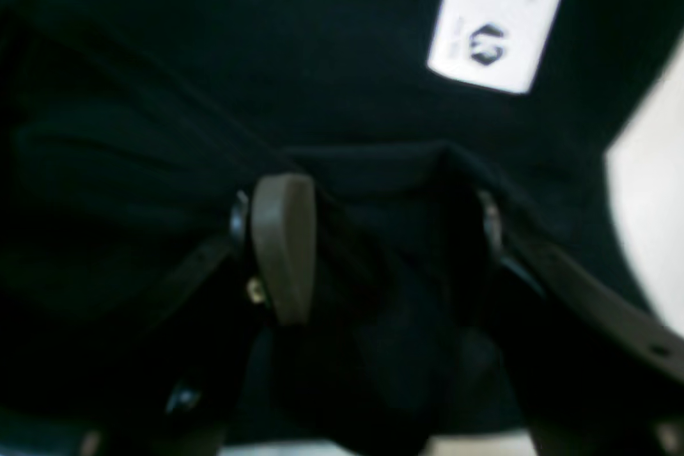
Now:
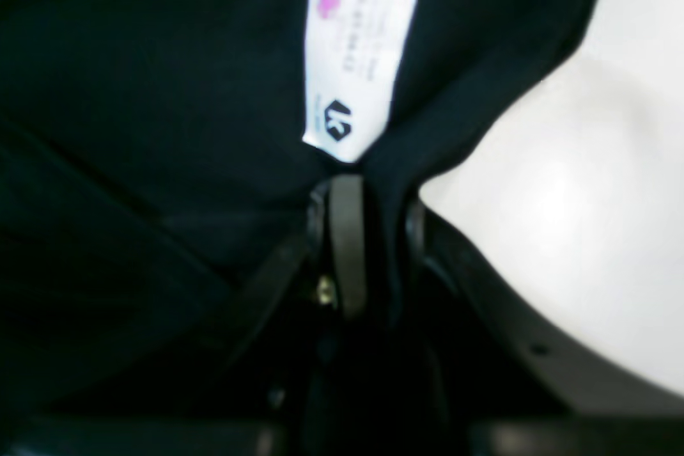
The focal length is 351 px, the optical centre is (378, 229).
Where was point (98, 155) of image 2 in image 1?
[227, 108]
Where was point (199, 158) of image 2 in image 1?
[323, 114]
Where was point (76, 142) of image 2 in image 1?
[206, 94]
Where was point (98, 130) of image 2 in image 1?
[228, 83]
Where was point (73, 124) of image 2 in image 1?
[204, 76]
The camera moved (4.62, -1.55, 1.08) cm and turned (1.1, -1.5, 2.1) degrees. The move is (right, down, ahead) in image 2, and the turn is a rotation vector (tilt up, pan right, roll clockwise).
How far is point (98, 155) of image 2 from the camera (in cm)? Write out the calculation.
Same point in image 1: (227, 108)
Lens distortion: small
Without the rotation = (227, 108) rotated by (-1.1, 1.5, -2.1) degrees = (235, 122)
Disparity in x = 235 - 98 = 137 px
Pixels from centre = 235 - 378 = -143 px
Depth = (focal length × move right - pixels from centre × move ahead) / disparity = (351 × 4.62 - (-143) × 1.08) / 137 = (1621.62 - (-154.44)) / 137 = 1776.06 / 137 = 13.0 cm
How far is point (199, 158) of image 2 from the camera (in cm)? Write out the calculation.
Same point in image 1: (323, 114)
Lens distortion: small
Without the rotation = (323, 114) rotated by (-1.1, 1.5, -2.1) degrees = (329, 124)
Disparity in x = 329 - 199 = 130 px
Pixels from centre = 329 - 378 = -49 px
Depth = (focal length × move right - pixels from centre × move ahead) / disparity = (351 × 4.62 - (-49) × 1.08) / 130 = (1621.62 - (-52.92)) / 130 = 1674.54 / 130 = 12.9 cm
